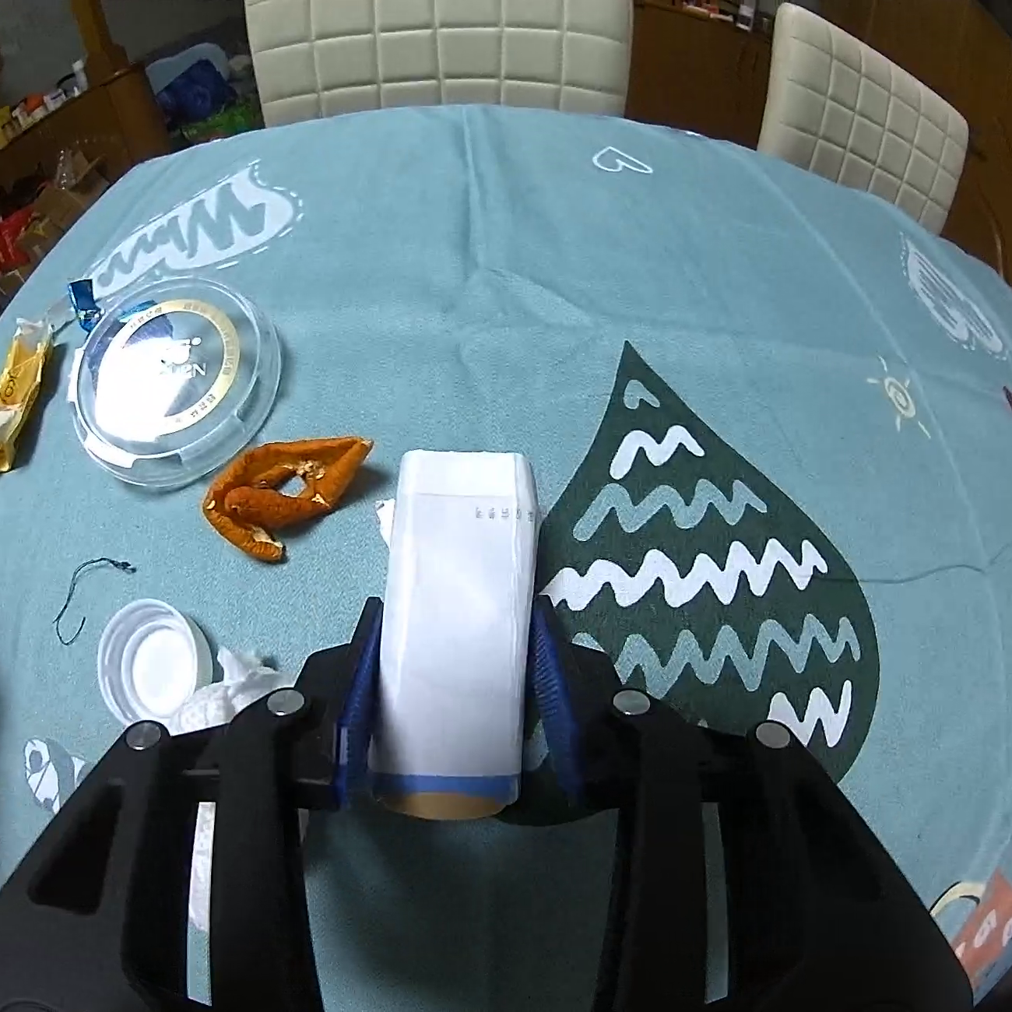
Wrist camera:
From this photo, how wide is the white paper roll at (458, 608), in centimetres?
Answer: I'd estimate 3.2 cm.
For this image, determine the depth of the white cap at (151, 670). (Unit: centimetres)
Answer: I'd say 12.0 cm.
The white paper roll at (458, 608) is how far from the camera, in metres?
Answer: 0.103 m or so.
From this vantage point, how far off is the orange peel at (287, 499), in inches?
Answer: 5.3 in.
